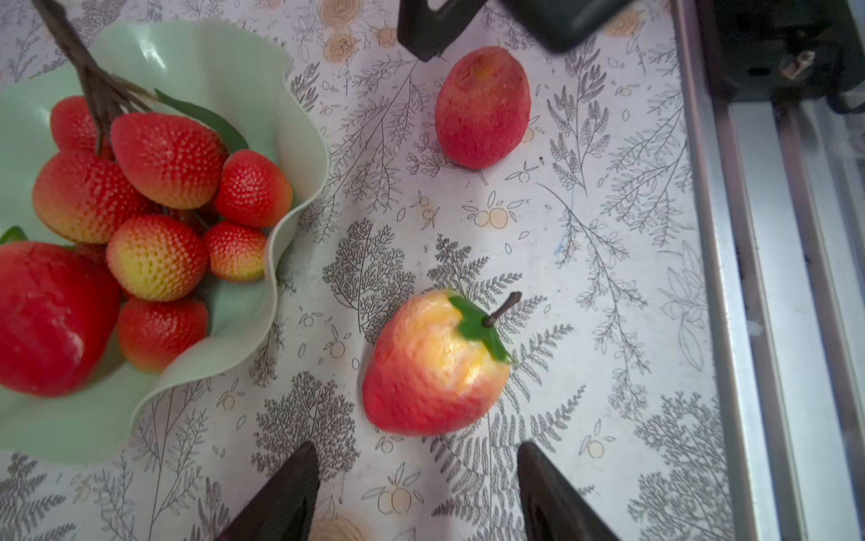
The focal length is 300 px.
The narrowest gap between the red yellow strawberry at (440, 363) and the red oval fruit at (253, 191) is 8.7cm.
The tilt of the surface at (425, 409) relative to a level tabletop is 37°.
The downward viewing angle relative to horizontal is 72°.
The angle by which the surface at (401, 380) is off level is 31°.
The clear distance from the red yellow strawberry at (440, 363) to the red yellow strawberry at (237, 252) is 8.5cm.
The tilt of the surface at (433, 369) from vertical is 78°.
